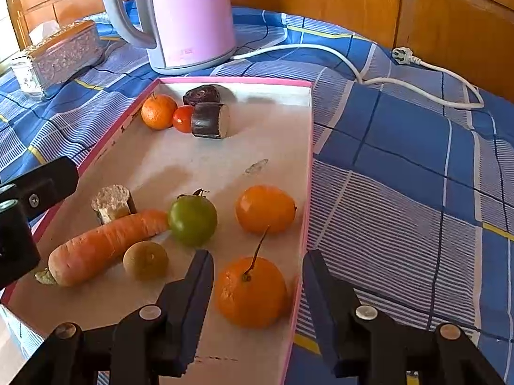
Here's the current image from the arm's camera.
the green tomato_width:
33mm
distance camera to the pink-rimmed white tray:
133mm
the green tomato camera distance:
178mm
